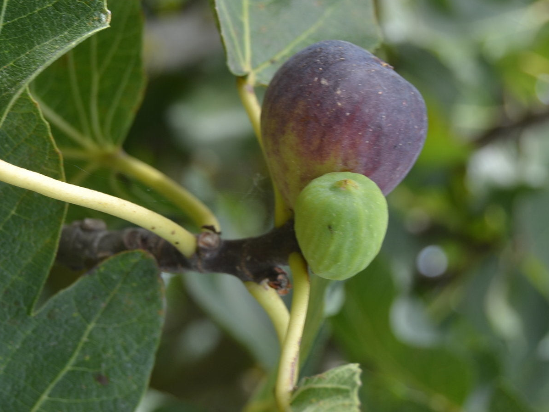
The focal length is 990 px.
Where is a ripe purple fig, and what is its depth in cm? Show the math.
Location: (340, 118)
Edge pixels: (261, 119), (426, 116)
Span in pixels = √((426 − 261)² + (119 − 116)²) = 165 px
Real span ≈ 4.5 cm
Distance from the camera = focal length × real span / span in pixels = 990 × 4.5 / 165 = 27.0 cm
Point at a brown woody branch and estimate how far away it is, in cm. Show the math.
Location: (169, 258)
Edge pixels: (60, 242), (296, 249)
Span in pixels = √((296 − 60)² + (249 − 242)²) = 236 px
Real span ≈ 7.0 cm
Distance from the camera = focal length × real span / span in pixels = 990 × 7.0 / 236 = 29.4 cm
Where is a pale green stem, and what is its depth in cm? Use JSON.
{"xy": [88, 200], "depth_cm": 26.0}
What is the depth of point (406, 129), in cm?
26.7
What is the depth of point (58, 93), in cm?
34.9
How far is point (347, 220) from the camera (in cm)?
24.9
